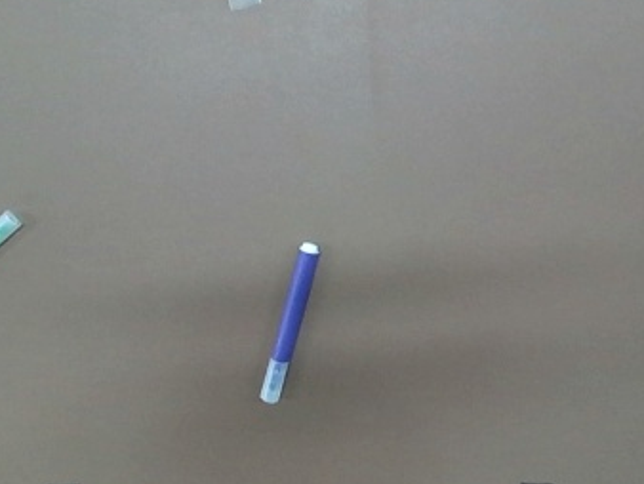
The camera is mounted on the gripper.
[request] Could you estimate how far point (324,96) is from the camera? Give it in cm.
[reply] 56.1 cm
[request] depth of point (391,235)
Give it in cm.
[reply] 57.7 cm
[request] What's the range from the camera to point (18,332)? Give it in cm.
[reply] 60.0 cm
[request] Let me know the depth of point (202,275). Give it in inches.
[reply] 23.1 in
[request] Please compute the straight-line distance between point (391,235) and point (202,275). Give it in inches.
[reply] 6.0 in
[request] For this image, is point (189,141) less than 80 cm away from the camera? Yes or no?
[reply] yes
